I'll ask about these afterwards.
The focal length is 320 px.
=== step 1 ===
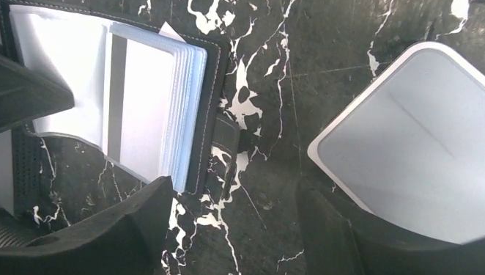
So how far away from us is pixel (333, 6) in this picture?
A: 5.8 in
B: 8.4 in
A
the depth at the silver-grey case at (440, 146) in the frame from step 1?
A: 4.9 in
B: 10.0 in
A
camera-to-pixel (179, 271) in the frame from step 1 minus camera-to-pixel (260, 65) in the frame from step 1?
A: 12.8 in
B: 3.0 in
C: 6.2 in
B
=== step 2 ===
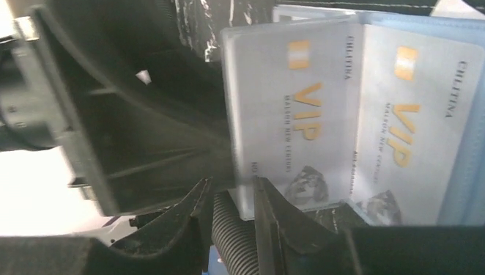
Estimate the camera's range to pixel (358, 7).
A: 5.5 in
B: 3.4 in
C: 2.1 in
A
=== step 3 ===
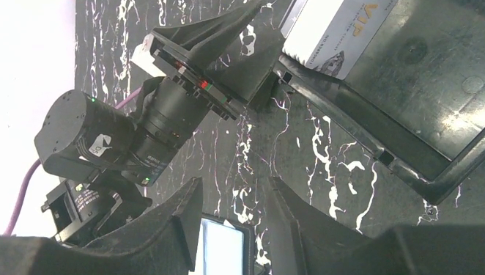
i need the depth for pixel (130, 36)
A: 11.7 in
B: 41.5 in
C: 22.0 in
C
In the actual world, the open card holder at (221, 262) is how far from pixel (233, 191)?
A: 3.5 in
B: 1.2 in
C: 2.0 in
A
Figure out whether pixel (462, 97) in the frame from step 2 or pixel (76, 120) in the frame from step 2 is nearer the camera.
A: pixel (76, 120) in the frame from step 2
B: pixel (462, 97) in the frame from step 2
B
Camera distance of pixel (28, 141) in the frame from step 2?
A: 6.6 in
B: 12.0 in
A
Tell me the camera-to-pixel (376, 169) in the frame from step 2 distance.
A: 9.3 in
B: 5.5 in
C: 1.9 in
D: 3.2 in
B
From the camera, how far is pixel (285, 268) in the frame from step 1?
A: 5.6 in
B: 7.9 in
B
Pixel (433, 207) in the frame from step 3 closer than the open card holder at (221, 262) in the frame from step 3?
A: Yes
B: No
A
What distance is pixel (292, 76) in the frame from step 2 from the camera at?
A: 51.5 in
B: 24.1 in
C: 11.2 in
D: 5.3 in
D
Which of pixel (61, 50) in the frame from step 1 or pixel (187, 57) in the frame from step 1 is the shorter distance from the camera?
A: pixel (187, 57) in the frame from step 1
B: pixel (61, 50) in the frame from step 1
A
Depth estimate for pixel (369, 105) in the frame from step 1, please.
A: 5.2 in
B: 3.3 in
A
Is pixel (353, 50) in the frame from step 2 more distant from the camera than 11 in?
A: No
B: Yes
A
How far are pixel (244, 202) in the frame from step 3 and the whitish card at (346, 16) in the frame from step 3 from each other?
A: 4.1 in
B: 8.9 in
B
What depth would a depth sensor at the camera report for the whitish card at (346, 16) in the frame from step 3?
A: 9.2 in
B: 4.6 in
A
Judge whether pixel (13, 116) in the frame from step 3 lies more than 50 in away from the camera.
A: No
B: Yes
A
